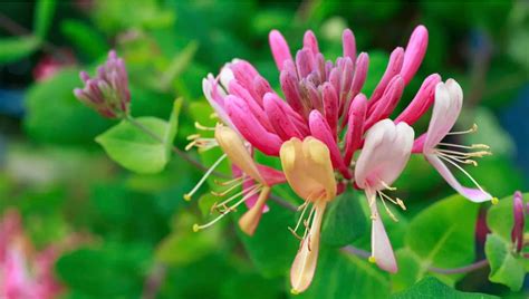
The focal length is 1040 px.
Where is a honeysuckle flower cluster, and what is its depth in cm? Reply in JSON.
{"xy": [330, 137], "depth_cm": 20.1}
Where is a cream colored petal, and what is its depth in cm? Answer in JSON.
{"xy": [307, 253], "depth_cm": 20.6}
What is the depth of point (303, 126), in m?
0.209
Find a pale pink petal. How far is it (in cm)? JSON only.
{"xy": [381, 241], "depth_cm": 20.1}
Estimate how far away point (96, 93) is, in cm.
23.6
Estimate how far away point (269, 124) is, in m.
0.209
